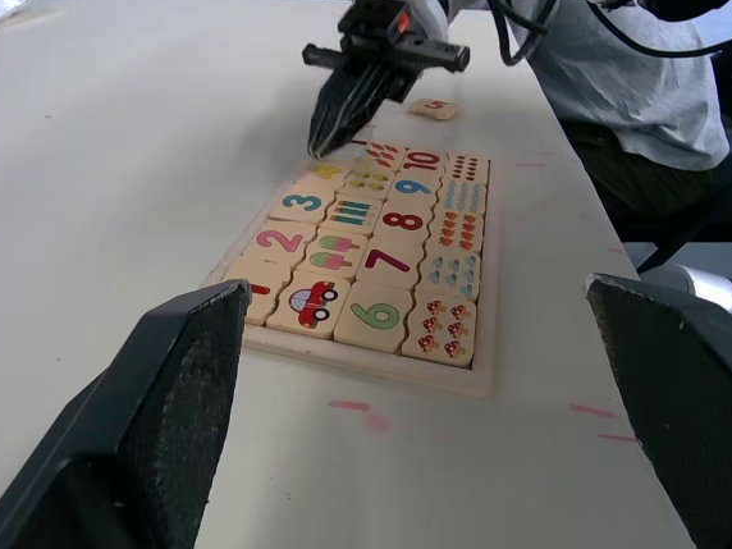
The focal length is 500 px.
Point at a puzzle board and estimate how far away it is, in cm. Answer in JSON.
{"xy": [367, 261], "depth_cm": 24.1}
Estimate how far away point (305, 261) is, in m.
0.239
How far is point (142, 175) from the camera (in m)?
0.301
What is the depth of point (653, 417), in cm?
8.0
